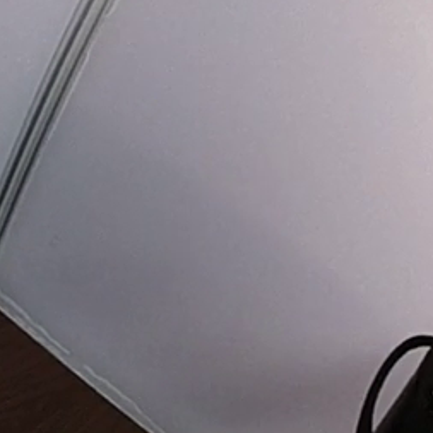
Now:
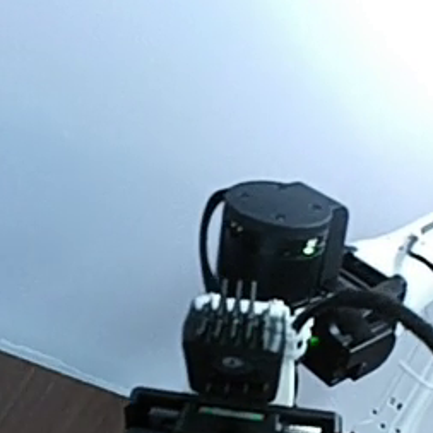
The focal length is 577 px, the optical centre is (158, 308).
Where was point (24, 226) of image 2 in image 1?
[143, 262]
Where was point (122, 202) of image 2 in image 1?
[249, 271]
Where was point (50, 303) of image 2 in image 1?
[145, 347]
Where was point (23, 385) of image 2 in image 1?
[91, 422]
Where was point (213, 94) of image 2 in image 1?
[374, 189]
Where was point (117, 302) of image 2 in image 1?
[212, 368]
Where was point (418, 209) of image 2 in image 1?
out of view
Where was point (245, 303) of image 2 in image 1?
moved
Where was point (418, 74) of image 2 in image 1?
out of view
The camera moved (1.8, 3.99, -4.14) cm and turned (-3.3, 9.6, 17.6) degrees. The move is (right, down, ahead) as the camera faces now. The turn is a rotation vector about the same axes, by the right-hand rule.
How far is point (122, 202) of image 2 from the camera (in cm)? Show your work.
In image 1: (249, 271)
Lens distortion: small
Without the rotation = (249, 271) rotated by (3.3, -9.6, -17.6) degrees = (133, 227)
Parallax in y = 227 − 202 = 25 px
Pixels from centre = 227 − 308 = -81 px
Depth = (focal length × move down − pixels from centre × move ahead) ÷ parallax = (577 × 3.99 − (-81) × (-4.14)) ÷ 25 = (2302.23 − 335.34) ÷ 25 = 1966.89 ÷ 25 = 78.7 cm
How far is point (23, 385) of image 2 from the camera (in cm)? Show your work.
In image 1: (91, 422)
Lens distortion: small
Without the rotation = (91, 422) rotated by (3.3, -9.6, -17.6) degrees = (27, 421)
Parallax in y = 421 − 385 = 36 px
Pixels from centre = 421 − 308 = 113 px
Depth = (focal length × move down − pixels from centre × move ahead) ÷ parallax = (577 × 3.99 − 113 × (-4.14)) ÷ 36 = (2302.23 − (-467.82)) ÷ 36 = 2770.05 ÷ 36 = 76.9 cm
